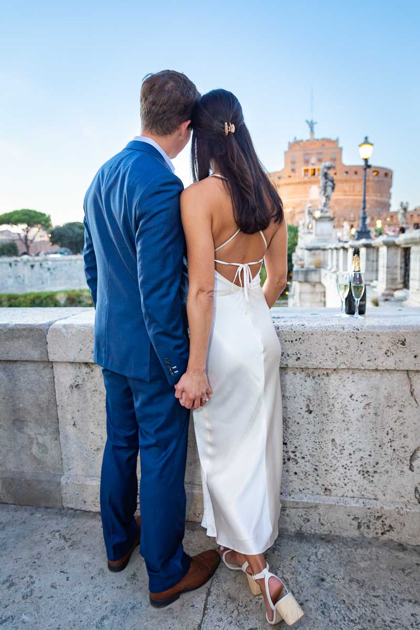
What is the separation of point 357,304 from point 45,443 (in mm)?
1698

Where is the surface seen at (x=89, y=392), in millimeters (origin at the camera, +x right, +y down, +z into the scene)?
(-585, 376, 2146)

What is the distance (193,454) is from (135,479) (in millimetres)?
353

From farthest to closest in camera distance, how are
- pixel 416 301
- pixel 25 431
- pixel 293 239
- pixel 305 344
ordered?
pixel 293 239
pixel 416 301
pixel 25 431
pixel 305 344

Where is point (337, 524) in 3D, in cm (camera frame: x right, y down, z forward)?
(58, 95, 201)

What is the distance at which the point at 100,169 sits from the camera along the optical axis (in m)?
1.56

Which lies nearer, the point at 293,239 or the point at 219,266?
the point at 219,266

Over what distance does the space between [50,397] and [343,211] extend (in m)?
68.5

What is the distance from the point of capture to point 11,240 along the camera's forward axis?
6103 centimetres

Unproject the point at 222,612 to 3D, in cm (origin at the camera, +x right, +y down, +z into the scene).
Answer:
(5, 108, 160)

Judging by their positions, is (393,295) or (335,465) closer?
(335,465)

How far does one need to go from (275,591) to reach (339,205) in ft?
229

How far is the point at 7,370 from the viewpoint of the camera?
87.5 inches

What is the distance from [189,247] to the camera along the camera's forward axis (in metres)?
1.44

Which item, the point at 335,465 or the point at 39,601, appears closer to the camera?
the point at 39,601

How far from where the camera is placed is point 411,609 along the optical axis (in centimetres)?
158

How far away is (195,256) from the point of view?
1434 millimetres

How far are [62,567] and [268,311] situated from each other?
1.37 metres

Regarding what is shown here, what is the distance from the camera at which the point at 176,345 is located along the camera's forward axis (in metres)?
1.46

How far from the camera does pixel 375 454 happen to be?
76.2 inches

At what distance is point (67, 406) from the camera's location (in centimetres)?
219

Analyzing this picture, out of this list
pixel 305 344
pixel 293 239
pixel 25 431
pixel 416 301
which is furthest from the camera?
pixel 293 239

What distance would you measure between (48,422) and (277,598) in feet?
4.36
